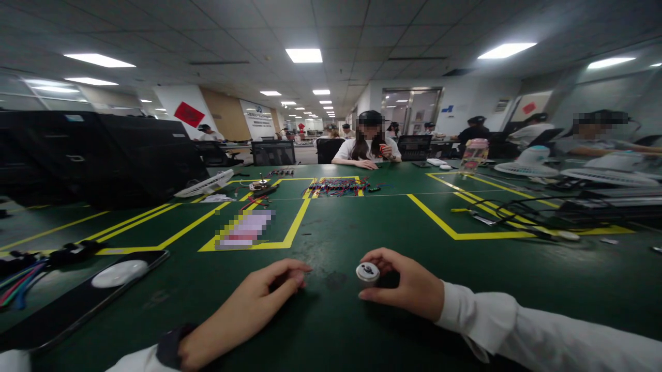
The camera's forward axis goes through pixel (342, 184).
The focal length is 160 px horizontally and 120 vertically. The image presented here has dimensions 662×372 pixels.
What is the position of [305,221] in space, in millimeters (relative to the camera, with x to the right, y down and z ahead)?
(-101, 134, 438)

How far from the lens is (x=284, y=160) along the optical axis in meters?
3.941

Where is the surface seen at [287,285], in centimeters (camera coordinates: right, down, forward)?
(-7.2, 17.7, 21.1)

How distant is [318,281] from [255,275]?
0.106 metres

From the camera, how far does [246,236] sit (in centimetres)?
37.7

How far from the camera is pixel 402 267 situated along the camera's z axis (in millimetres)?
217

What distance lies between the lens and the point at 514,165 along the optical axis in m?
0.816

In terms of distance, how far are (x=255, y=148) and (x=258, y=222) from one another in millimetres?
1797

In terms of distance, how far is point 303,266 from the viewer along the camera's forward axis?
0.775 feet

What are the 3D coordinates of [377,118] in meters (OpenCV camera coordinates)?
(0.239, -0.604, 1.098)

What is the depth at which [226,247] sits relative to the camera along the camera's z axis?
0.343 meters

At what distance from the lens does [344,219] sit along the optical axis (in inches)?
17.50

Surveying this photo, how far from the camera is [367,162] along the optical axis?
983mm

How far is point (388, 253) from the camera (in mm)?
238
